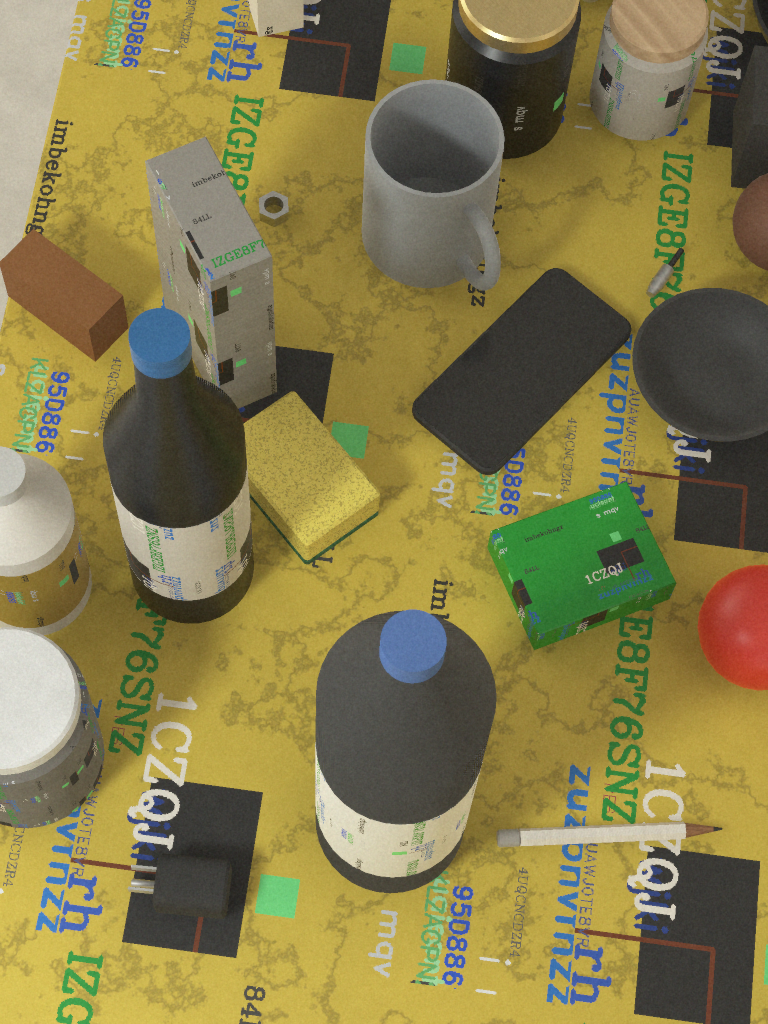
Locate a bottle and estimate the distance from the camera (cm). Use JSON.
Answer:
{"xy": [399, 747], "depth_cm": 97.5}

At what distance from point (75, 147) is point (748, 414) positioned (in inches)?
19.03

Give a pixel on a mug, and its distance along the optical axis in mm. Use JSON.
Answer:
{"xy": [432, 158], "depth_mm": 1371}

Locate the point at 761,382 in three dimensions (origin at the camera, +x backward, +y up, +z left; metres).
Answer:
(-1.337, 0.084, -0.244)

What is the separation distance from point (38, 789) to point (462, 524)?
1.051 ft

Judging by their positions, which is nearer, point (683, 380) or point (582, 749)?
point (582, 749)

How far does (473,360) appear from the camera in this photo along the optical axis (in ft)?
4.376

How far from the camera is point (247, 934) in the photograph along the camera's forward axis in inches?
46.90

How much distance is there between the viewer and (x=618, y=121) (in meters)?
1.395

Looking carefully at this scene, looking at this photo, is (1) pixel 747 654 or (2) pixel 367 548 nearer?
(1) pixel 747 654

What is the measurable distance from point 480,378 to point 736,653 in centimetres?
25.1

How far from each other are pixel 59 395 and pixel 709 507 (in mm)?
419

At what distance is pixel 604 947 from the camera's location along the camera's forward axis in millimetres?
1195

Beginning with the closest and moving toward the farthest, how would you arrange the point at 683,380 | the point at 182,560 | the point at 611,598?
the point at 182,560, the point at 611,598, the point at 683,380

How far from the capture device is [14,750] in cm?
110.8

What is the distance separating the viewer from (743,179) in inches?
54.75

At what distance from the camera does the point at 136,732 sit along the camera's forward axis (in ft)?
4.058

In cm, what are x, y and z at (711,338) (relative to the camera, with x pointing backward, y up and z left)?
(-134.9, 11.3, -21.3)

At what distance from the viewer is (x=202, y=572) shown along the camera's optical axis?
1192mm
